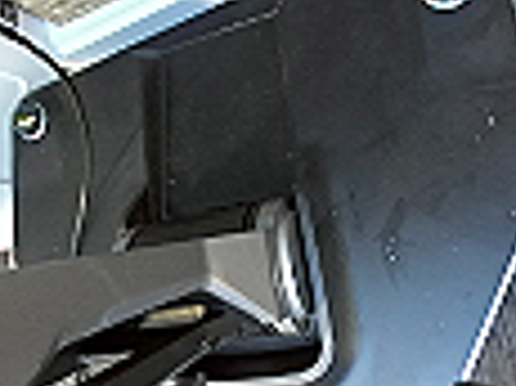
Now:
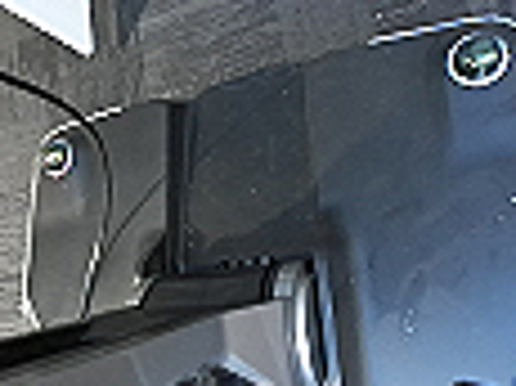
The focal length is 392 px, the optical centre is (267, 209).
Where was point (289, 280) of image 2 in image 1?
[271, 212]
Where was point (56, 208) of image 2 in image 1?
[35, 173]
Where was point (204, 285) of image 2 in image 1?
[187, 227]
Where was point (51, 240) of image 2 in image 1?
[34, 205]
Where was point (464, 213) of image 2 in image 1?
[441, 137]
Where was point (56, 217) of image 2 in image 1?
[35, 182]
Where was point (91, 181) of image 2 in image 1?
[67, 142]
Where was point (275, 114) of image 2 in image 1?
[249, 58]
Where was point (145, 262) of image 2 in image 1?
[128, 215]
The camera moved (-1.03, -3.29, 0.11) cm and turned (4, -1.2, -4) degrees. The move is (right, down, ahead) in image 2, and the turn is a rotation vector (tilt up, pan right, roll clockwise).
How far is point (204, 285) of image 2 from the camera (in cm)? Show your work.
In image 1: (187, 227)
Lens distortion: small
Without the rotation = (187, 227) rotated by (-4, 1.2, 4) degrees = (193, 249)
Shift in y = 249 - 285 = -36 px
Pixels from centre = 249 - 209 = 40 px
Depth = (focal length * move down - pixels from centre * move ahead) / shift = (392 * (-3.29) - 40 * 0.11) / (-36) = (-1289.68 - 4.4) / (-36) = -1294.08 / (-36) = 35.9 cm
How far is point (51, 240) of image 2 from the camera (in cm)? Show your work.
In image 1: (34, 205)
Lens distortion: small
Without the rotation = (34, 205) rotated by (-4, 1.2, 4) degrees = (45, 216)
Shift in y = 216 - 240 = -24 px
Pixels from centre = 216 - 209 = 7 px
Depth = (focal length * move down - pixels from centre * move ahead) / shift = (392 * (-3.29) - 7 * 0.11) / (-24) = (-1289.68 - 0.77) / (-24) = -1290.45 / (-24) = 53.8 cm
